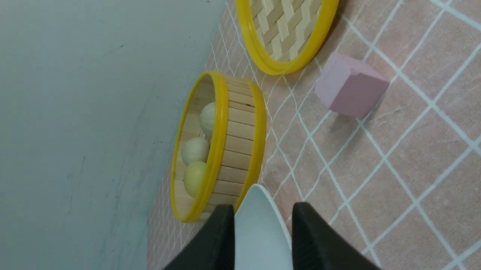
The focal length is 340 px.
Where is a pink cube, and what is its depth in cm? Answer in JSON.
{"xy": [351, 85], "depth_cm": 24.5}
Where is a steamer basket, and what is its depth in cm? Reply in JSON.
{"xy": [238, 140], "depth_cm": 41.3}
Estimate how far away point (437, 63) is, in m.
0.216
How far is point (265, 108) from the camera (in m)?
0.444
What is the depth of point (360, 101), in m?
0.255
